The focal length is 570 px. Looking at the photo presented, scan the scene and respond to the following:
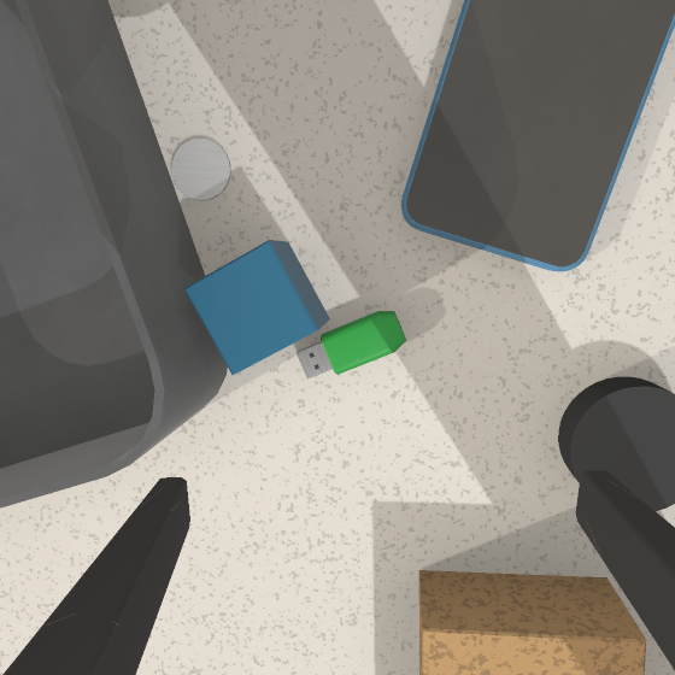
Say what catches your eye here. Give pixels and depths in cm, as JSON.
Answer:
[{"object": "coin", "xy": [201, 169], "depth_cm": 23.4}, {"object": "cap", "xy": [623, 436], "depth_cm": 21.5}, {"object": "plug", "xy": [353, 344], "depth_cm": 22.9}, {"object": "phone", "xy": [534, 123], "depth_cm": 21.2}, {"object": "block", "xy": [257, 304], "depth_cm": 20.4}]

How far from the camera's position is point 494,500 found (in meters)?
0.242

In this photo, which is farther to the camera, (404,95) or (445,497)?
(445,497)

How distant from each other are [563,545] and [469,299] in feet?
0.367

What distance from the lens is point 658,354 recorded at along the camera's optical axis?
0.227 metres

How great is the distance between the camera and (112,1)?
0.756 ft

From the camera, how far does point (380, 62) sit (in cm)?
22.2

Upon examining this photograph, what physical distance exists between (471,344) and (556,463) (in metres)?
0.061

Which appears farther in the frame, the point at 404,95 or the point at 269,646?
the point at 269,646

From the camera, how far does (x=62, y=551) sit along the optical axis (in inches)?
10.59

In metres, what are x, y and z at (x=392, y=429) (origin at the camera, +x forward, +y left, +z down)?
(0.243, -0.023, 0.039)

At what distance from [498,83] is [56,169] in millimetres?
181

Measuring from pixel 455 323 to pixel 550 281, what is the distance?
0.133 feet

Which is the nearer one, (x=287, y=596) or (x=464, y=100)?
(x=464, y=100)

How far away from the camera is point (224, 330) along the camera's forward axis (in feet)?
0.680

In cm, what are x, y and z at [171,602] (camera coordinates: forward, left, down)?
(26.6, 7.7, 12.3)

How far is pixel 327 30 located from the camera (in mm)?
223

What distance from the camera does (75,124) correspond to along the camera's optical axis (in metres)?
0.172
